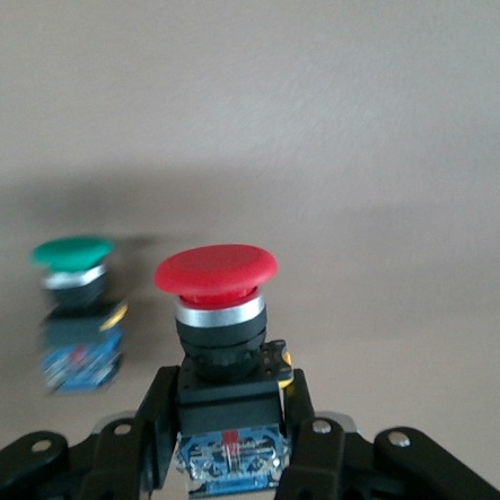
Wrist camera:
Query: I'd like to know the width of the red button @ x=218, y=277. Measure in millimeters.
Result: My estimate is 38 mm.
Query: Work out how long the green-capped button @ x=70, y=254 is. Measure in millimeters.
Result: Approximately 38 mm.
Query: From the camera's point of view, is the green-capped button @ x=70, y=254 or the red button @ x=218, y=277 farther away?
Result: The green-capped button is further.
